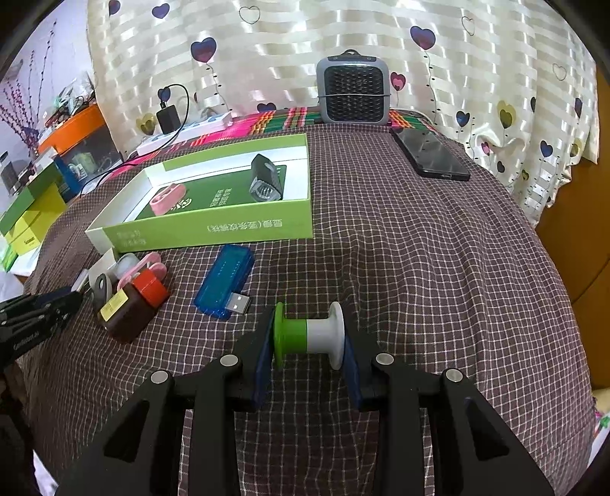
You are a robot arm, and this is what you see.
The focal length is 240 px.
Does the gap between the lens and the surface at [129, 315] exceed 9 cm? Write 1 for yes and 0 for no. 1
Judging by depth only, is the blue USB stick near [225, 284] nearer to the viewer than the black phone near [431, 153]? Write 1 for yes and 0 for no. 1
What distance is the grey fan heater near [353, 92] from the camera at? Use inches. About 11.6 in from the camera.
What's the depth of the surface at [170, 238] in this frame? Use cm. Approximately 17.5 cm.
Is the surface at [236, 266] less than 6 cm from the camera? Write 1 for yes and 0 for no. 0
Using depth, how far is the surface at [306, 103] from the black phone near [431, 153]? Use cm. My estimate is 35.6 cm.
